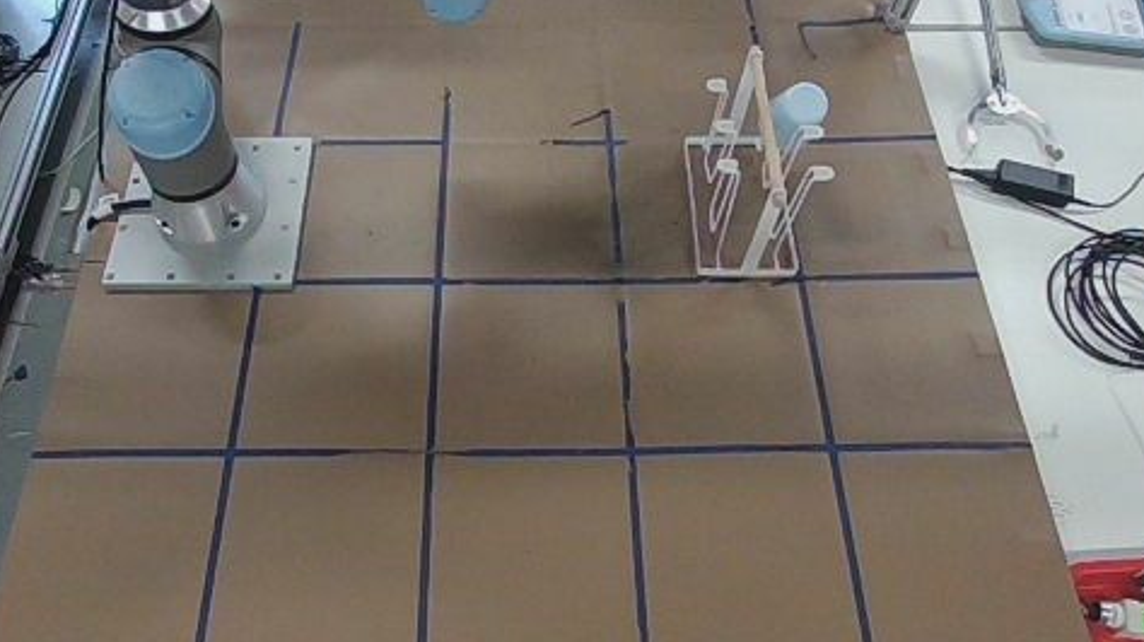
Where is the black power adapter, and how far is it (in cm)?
(1026, 177), 132.8 cm
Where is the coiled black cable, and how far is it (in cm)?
(1130, 300), 123.5 cm
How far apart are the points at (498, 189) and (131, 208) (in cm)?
50.6
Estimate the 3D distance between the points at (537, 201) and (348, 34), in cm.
43.9
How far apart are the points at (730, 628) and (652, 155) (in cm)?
65.8
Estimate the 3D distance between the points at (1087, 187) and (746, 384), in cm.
68.0
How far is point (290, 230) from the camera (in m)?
1.214
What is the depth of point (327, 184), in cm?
126.4
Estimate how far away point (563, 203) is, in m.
1.245
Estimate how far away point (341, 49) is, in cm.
139.6
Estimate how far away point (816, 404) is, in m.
1.090
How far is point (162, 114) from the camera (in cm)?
102.0
